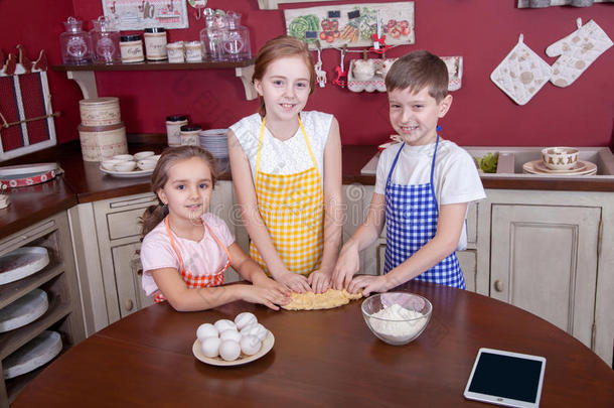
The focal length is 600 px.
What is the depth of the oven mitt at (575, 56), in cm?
251.8
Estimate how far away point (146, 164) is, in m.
2.56
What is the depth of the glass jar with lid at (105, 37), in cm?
293.4
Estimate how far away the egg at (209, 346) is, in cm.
116.2
